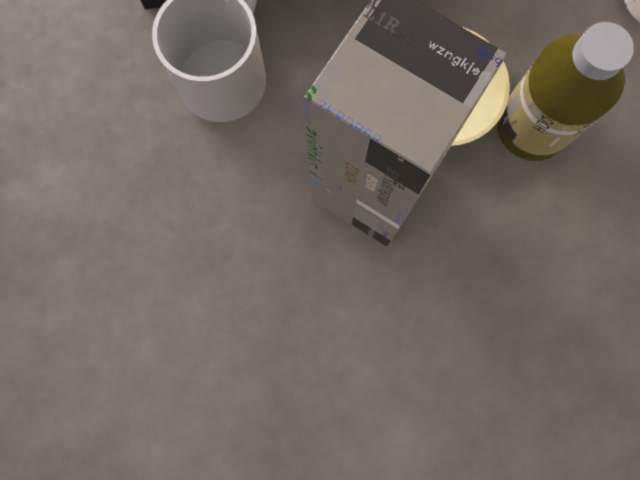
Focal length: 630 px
i need the depth for the box at column 391, row 111
In centimeters, please.
Answer:
28.5
Say the depth of the bottle at column 566, row 91. In centimeters, please.
Answer:
38.7
For this image, determine the depth of point column 58, row 77. In centimeters, please.
Answer:
50.0
